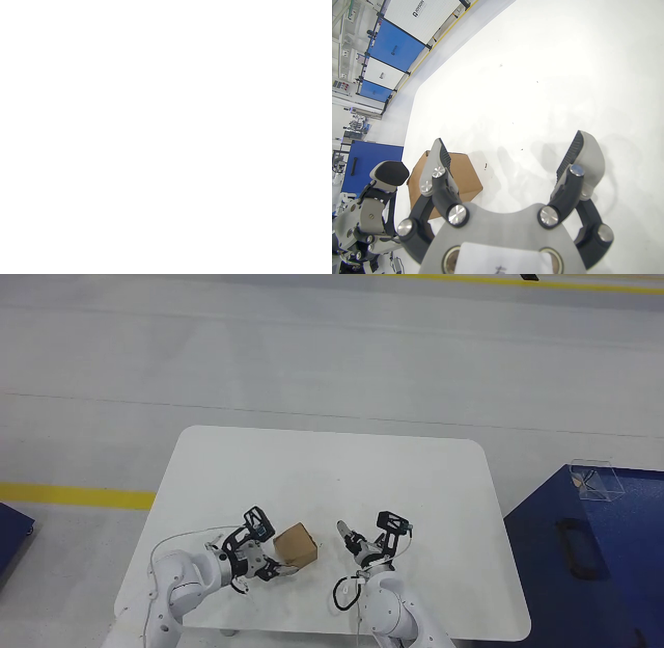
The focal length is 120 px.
Input: Between the point at (400, 111) and the point at (536, 107), how far is it? Give it in inches. Number only.
Output: 162.6
Input: The point at (404, 155) is how far from the carton at (465, 176)? Give it in inches. Number only.
Output: 17.2
Input: which one closer to camera, the point at (536, 107) or the point at (371, 118)?
Output: point at (536, 107)
Input: If you stretched a string from the point at (371, 118) straight to the point at (445, 140), how long would it be? Give it in inches. Number only.
Output: 237.6
